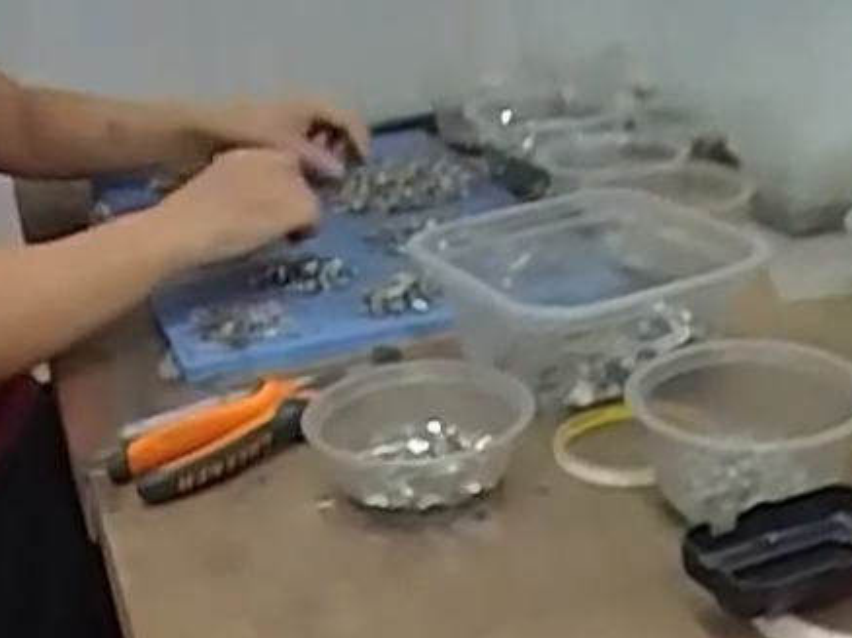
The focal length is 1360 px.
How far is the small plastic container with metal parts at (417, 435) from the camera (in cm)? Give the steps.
Edge pixels: (301, 417), (533, 416)
Actual size ≈ 12.3 cm
Size in the image = √((533 − 301)² + (417 − 416)²) = 232 px
Depth = focal length × actual size ÷ size in the image = 1360 × 12.3 ÷ 232 = 72.1 cm
